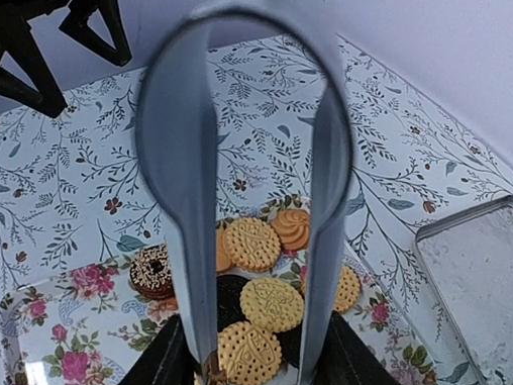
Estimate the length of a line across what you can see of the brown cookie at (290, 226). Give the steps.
Physical span ≈ 3.6 cm
Opposite edges: (290, 209), (290, 250)
Span in pixels = 250 - 209 = 41 px
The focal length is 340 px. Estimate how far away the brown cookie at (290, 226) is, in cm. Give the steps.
Distance = focal length × physical span / span in pixels = 340 × 3.6 / 41 = 29.9 cm
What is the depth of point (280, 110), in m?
0.428
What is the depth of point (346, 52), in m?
0.560
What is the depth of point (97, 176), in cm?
33.5
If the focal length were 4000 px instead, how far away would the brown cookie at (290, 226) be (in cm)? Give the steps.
Distance = focal length × physical span / span in pixels = 4000 × 3.6 / 41 = 351.2 cm
